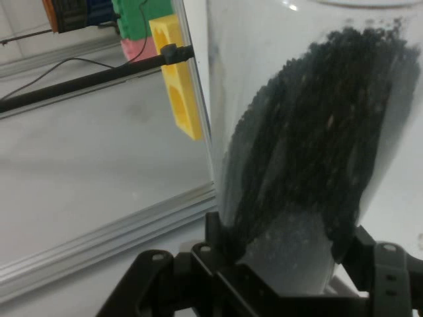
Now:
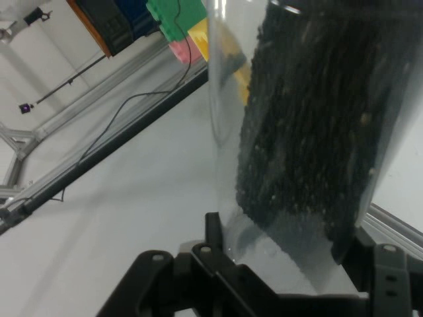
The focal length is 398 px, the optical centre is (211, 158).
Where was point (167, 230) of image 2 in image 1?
[62, 213]
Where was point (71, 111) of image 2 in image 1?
out of view
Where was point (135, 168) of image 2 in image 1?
[46, 145]
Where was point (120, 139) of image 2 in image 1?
[47, 92]
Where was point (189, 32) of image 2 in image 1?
[150, 21]
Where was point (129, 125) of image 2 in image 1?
[61, 82]
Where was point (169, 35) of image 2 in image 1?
[124, 31]
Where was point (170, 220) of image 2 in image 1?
[68, 204]
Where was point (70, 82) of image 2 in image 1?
[3, 44]
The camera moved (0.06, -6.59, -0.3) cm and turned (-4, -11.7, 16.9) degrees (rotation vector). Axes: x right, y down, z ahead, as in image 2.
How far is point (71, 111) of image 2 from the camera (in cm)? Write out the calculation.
In image 1: out of view, so can't triangulate
Depth ~ 321.2 cm
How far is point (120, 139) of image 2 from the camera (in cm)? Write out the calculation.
In image 1: (47, 92)
Lens distortion: small
With the camera's turn undone = (47, 92) rotated by (4, 11.7, -16.9) degrees = (119, 105)
Shift in y = 105 - 139 = -34 px
Pixels from centre = 105 - 158 = -53 px
Depth = (focal length * move down - pixels from centre * move ahead) / shift = (398 * (-6.59) - (-53) * (-0.3)) / (-34) = (-2622.82 - 15.9) / (-34) = -2638.72 / (-34) = 77.6 cm
